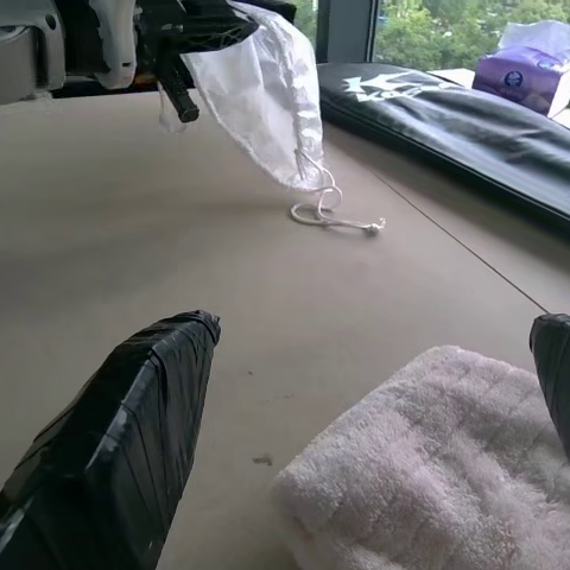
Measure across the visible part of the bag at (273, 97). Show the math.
True size: about 9.4 cm
Opposite edges: (231, 138), (314, 58)
Size in pixels = sqrt((314 - 231)^2 + (138 - 58)^2) = 115 px
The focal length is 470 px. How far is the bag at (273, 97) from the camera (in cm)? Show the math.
Distance = focal length * true size / size in pixels = 470 * 9.4 / 115 = 38.4 cm
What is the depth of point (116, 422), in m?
0.060
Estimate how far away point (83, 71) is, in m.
0.271
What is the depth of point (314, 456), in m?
0.173
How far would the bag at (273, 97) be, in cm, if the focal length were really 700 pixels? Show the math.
Distance = focal length * true size / size in pixels = 700 * 9.4 / 115 = 57.2 cm
